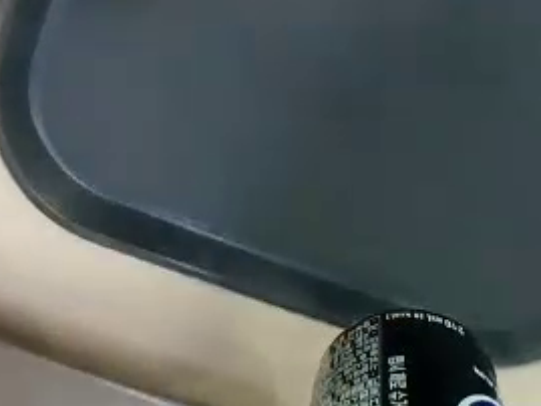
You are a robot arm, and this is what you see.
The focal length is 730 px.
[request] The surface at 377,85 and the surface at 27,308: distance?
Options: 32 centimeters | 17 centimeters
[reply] 17 centimeters
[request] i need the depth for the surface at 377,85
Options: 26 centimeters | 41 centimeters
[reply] 26 centimeters
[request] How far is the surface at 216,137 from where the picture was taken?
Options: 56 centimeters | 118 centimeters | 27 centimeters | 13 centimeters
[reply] 27 centimeters
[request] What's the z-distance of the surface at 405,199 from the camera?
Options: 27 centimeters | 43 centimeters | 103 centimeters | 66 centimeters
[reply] 27 centimeters
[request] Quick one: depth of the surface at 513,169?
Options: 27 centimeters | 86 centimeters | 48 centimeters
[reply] 27 centimeters
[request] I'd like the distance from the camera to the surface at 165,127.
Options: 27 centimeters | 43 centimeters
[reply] 27 centimeters
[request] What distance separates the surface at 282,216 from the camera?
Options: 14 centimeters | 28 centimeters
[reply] 28 centimeters
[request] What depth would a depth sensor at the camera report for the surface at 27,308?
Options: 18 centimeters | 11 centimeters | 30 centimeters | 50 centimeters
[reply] 30 centimeters
